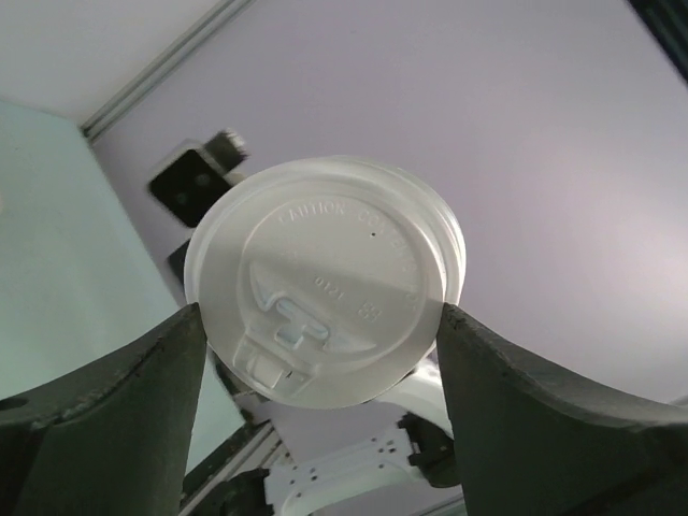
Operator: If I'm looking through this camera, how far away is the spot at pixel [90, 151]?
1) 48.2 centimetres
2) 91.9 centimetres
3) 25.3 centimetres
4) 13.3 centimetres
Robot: 2
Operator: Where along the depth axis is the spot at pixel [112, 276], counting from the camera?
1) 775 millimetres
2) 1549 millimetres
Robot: 1
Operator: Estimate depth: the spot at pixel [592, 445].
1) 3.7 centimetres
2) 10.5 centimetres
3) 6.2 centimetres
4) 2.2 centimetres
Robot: 3
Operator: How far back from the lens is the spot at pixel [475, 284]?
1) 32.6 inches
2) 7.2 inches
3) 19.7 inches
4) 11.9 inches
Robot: 1
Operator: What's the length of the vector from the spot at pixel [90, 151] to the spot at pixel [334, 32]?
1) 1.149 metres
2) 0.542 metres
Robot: 2
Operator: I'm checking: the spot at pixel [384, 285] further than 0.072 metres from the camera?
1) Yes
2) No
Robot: 1
